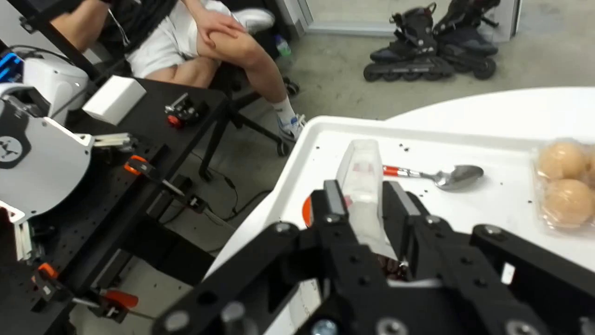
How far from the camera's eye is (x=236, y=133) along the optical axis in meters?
1.882

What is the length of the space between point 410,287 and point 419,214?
0.046m

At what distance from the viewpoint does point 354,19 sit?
2.051 m

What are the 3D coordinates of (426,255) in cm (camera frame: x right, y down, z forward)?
(4.4, 3.0, 11.7)

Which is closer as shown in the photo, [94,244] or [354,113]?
[94,244]

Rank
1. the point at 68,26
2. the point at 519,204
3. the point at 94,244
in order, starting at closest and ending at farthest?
1. the point at 519,204
2. the point at 94,244
3. the point at 68,26

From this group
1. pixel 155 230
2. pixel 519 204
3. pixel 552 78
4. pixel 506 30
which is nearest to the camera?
pixel 519 204

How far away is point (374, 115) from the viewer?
1.627 meters

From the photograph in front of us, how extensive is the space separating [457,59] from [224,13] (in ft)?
3.354

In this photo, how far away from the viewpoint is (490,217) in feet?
1.355

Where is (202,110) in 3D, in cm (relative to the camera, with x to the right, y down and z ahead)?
(-16.7, -10.2, 60.3)

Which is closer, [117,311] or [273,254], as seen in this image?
[273,254]

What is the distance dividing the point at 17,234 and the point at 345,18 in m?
2.008

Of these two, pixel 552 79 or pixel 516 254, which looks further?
pixel 552 79

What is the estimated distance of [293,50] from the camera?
7.115 ft

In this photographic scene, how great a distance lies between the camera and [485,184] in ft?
1.439

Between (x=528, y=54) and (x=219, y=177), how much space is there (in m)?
1.528

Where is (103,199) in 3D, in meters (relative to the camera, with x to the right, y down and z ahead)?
(-0.307, 0.051, 0.543)

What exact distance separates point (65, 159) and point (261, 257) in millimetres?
591

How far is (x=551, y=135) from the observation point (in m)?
0.446

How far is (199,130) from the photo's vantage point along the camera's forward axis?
58.7 cm

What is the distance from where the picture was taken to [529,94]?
496mm

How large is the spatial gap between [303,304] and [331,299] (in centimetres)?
37.8
